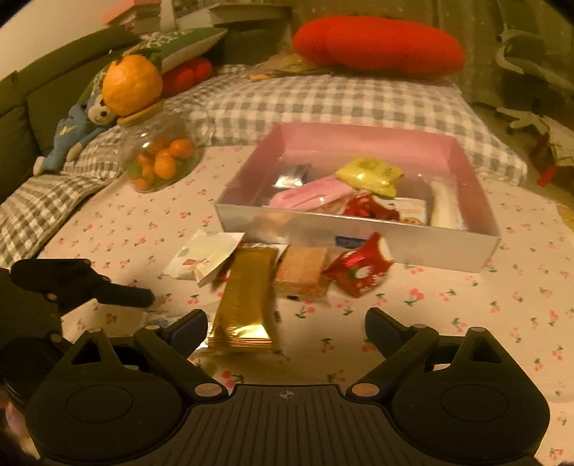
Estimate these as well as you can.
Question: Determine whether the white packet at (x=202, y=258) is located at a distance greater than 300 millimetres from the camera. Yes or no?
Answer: No

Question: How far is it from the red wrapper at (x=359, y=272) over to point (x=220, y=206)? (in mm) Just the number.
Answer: 134

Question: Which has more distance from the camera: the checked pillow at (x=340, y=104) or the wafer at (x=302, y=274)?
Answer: checked pillow

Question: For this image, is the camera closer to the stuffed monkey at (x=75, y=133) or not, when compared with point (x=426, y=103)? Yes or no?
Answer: No

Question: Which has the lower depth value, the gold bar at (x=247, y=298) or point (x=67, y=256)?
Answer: gold bar at (x=247, y=298)

